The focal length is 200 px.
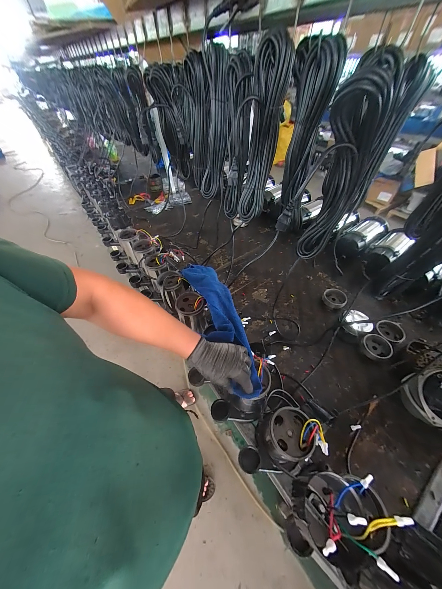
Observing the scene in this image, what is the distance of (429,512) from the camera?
1.449 ft

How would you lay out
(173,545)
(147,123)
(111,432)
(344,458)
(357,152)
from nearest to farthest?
(111,432) → (173,545) → (357,152) → (344,458) → (147,123)

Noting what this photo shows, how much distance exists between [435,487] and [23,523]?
0.794 m

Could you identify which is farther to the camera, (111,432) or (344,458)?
(344,458)

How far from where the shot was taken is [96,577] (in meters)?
0.164

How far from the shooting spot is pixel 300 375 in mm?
651

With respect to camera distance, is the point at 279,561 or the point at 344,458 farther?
the point at 279,561

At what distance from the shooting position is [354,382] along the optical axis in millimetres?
635

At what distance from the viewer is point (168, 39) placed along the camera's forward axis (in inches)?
25.61

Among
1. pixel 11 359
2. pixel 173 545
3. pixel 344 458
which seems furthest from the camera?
pixel 344 458

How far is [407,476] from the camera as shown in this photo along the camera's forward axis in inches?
19.13

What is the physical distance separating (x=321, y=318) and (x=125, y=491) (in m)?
0.772

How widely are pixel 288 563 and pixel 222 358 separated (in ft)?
3.974

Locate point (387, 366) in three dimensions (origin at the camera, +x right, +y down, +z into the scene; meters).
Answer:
(0.542, 0.235, 0.639)

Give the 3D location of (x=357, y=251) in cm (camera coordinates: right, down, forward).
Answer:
(64.3, -20.3, 92.5)

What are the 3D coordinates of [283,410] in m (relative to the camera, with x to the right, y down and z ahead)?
(0.139, 0.258, 0.434)

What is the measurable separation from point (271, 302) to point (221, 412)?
0.467 metres

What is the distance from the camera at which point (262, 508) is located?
3.268ft

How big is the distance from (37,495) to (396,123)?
967 millimetres

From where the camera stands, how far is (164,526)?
23.7cm

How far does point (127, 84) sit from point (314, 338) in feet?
4.380

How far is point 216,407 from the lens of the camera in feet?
1.839

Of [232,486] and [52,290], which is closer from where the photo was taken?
[52,290]
